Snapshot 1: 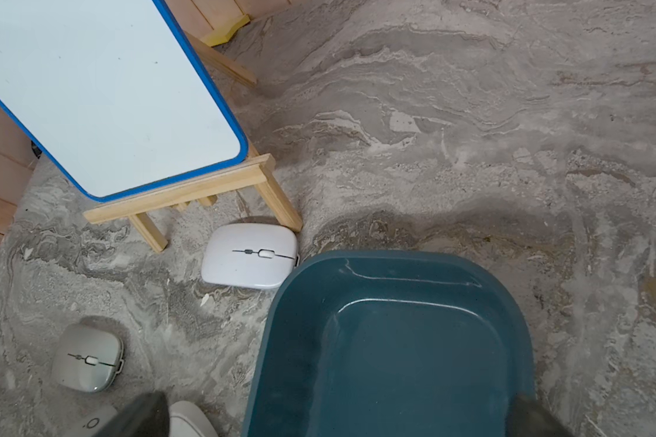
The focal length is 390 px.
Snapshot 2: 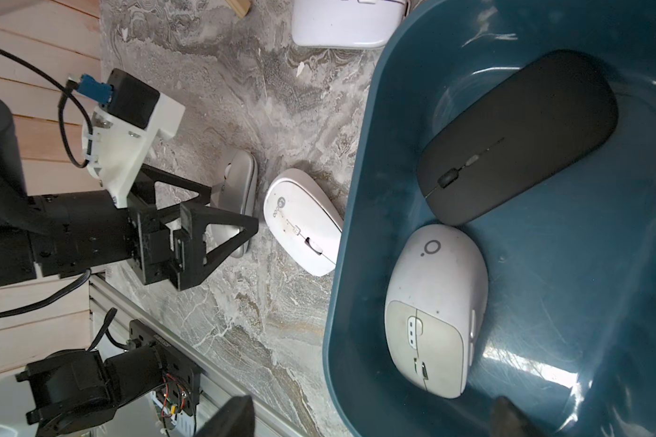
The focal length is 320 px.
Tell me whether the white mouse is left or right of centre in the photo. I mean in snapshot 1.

Left

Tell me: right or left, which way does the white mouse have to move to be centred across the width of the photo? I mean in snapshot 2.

Left

